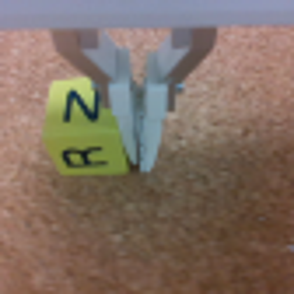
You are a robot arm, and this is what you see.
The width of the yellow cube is 30 millimetres.
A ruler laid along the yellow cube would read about 45 millimetres.
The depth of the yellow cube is 157 millimetres.
